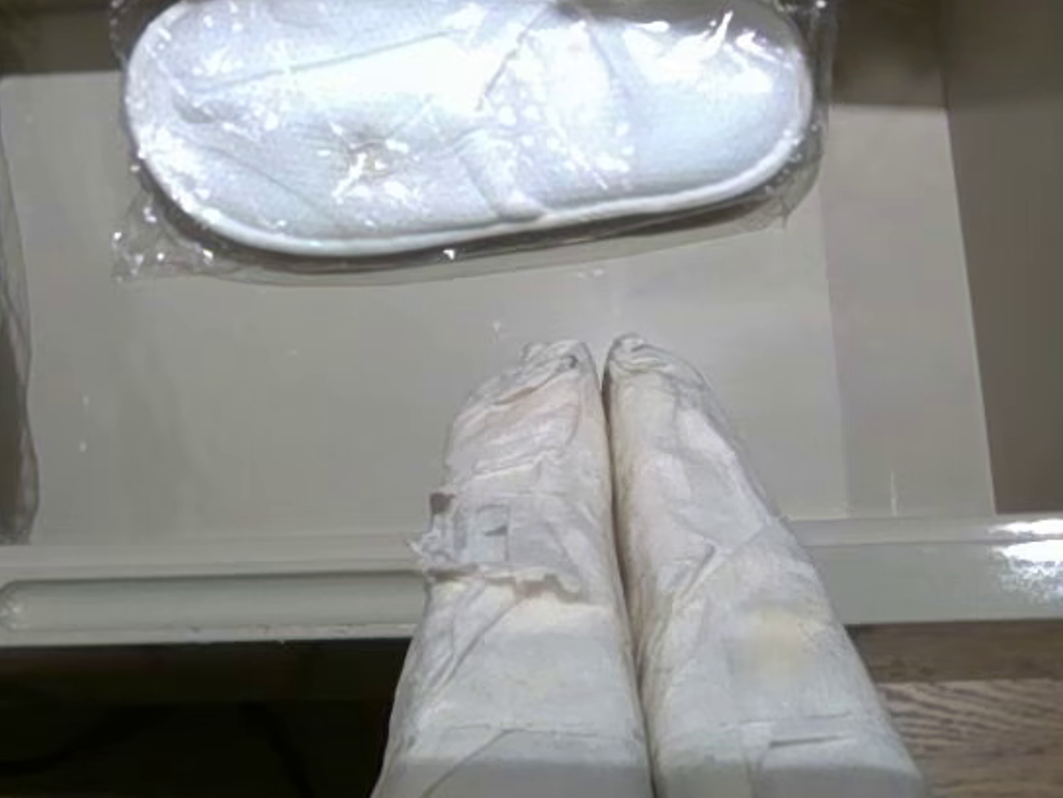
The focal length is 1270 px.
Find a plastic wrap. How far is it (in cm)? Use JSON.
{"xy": [411, 102], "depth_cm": 50.8}
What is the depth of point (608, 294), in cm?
52.5
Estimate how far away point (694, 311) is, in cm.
52.2
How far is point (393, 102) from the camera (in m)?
0.509
